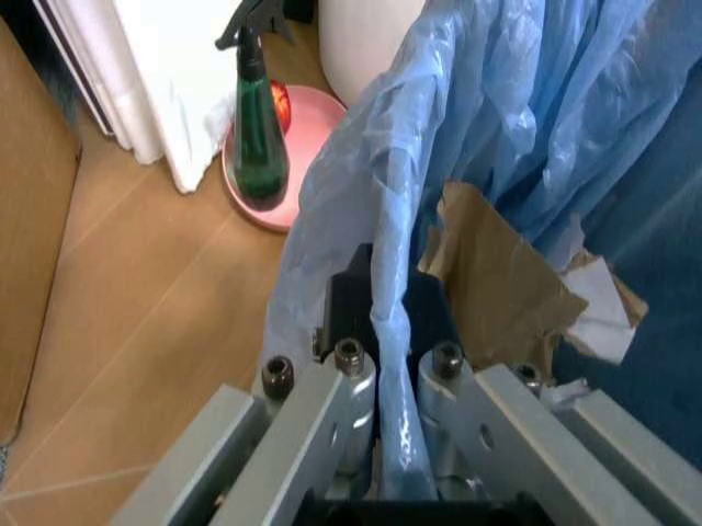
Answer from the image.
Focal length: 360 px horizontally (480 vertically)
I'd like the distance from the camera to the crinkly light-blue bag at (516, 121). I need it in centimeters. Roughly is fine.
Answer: About 16 centimeters.
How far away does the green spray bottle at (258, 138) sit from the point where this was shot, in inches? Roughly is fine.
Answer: 18 inches.
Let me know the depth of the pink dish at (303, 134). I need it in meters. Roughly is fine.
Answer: I'd estimate 0.58 meters.
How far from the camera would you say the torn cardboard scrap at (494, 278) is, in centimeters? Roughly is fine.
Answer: The camera is 17 centimeters from the torn cardboard scrap at (494, 278).
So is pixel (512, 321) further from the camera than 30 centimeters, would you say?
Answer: no
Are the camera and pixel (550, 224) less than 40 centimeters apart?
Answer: yes
